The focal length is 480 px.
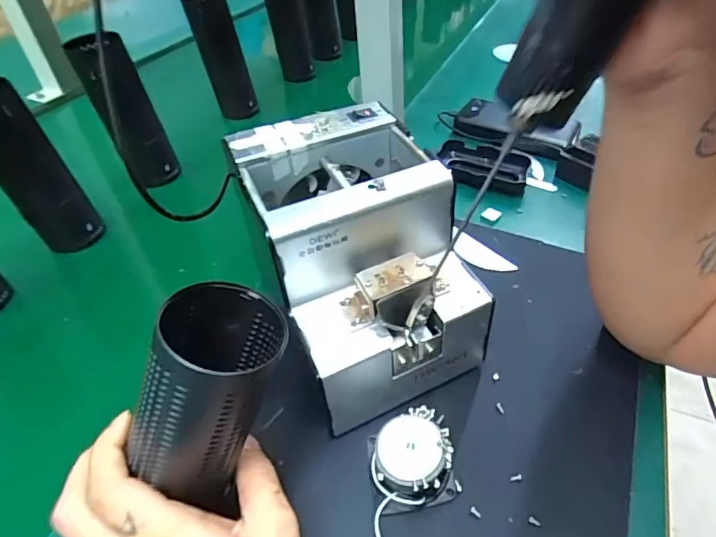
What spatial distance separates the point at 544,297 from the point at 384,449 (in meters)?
0.207

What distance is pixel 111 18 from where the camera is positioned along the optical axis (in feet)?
3.593

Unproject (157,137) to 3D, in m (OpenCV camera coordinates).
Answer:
(-0.230, -0.155, 0.583)

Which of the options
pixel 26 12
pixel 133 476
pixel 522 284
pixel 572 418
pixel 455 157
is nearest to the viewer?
pixel 133 476

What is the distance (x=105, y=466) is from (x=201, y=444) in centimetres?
4.1

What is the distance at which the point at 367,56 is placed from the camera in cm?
56.9

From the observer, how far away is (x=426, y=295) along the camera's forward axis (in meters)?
0.307

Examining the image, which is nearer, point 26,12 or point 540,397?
point 540,397

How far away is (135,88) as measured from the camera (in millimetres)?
559

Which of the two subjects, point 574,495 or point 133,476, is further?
point 574,495

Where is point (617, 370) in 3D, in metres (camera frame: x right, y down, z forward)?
(0.203, 0.079, 0.364)

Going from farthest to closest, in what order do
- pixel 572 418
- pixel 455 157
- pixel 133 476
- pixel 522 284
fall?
1. pixel 455 157
2. pixel 522 284
3. pixel 572 418
4. pixel 133 476

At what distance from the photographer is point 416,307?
31.0cm

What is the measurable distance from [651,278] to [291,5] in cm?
71.1

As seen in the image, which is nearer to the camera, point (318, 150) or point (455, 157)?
point (318, 150)

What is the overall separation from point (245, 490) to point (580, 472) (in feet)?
0.687

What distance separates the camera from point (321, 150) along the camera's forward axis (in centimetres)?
35.5

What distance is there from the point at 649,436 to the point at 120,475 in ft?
1.049

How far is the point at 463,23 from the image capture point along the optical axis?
1.760 meters

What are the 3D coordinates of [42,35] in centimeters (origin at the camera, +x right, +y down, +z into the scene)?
(-45.8, -34.6, 74.1)

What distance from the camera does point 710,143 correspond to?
8.07 inches

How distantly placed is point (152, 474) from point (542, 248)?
0.369 meters

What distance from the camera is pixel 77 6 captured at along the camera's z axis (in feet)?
6.359
